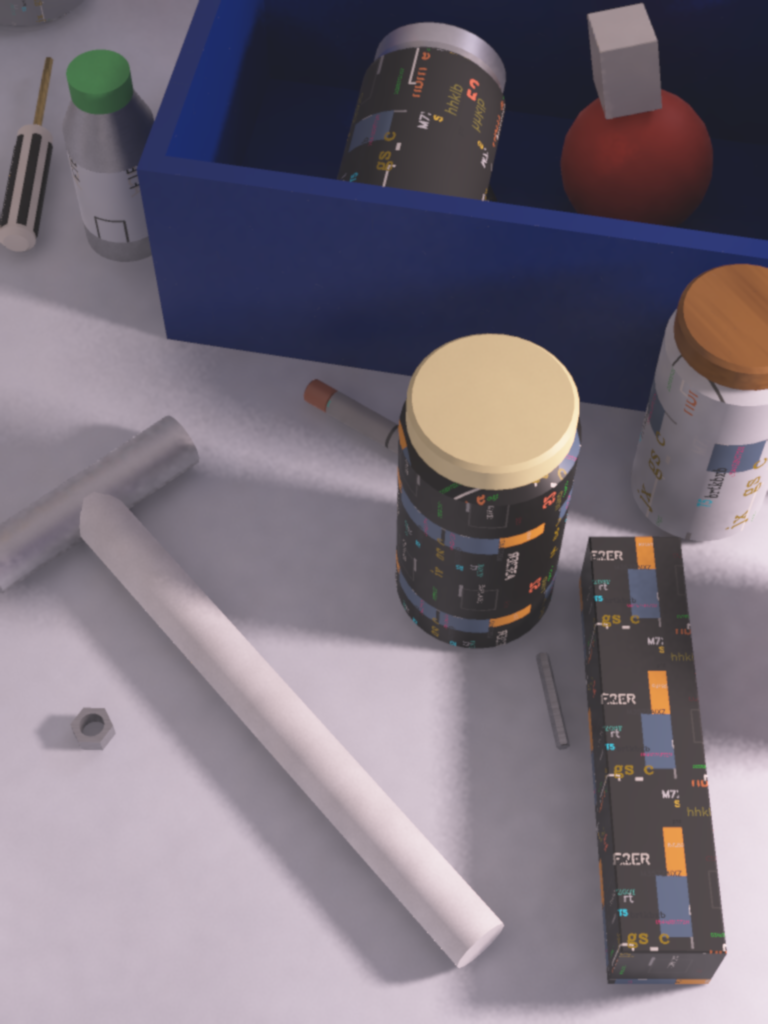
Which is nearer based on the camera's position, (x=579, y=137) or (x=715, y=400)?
(x=715, y=400)

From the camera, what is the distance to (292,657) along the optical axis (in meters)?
0.710

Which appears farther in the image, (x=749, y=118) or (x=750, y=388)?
(x=749, y=118)

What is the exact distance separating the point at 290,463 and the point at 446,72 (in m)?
0.201

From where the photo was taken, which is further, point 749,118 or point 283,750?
point 749,118

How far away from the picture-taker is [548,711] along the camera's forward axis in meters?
0.693

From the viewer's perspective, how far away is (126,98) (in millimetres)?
755

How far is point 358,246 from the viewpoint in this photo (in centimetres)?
71.9

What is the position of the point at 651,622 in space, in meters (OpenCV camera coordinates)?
(0.113, 0.047, 0.672)

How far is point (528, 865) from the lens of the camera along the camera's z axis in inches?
25.94

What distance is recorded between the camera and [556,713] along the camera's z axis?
69.0 centimetres

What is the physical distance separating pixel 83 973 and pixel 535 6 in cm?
52.3

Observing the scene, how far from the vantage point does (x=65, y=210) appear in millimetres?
851

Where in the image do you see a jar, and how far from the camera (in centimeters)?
(484, 488), 60.1 centimeters

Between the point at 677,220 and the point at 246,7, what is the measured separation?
9.67 inches

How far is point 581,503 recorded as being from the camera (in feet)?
2.472

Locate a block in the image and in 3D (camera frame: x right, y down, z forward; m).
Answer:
(625, 61), at (0.114, -0.214, 0.756)

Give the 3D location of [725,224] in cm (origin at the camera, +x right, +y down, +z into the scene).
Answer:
(18.1, -15.2, 84.3)

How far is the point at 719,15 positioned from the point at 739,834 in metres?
0.412
